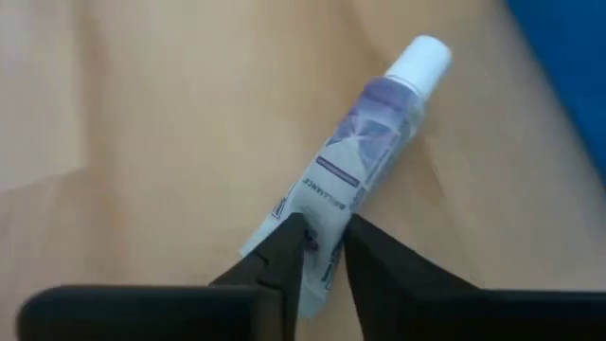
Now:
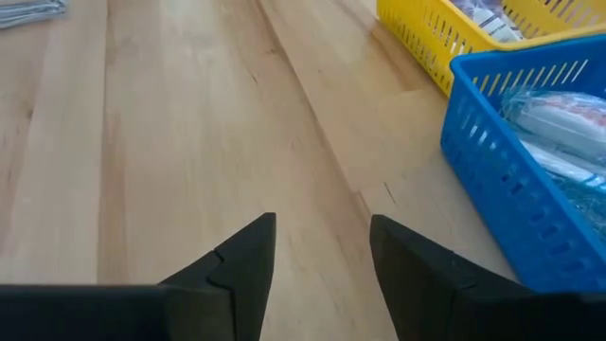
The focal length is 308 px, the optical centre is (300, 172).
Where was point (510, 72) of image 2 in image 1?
out of view
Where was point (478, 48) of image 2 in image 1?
out of view
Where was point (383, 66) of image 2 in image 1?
out of view
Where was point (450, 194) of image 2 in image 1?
[487, 49]
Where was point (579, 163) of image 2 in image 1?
out of view
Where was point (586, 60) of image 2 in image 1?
out of view
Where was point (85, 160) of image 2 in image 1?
[36, 31]
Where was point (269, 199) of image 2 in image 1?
[254, 64]
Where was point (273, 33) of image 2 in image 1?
out of view
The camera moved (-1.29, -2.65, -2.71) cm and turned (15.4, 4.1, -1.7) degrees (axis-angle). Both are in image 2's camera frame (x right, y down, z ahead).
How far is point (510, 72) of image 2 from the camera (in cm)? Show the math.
Match in image 1: out of view, so can't triangulate
Depth by eye ≈ 16.6 cm
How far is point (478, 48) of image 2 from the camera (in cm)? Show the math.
Match in image 1: out of view, so can't triangulate
Depth by eye ≈ 17.0 cm
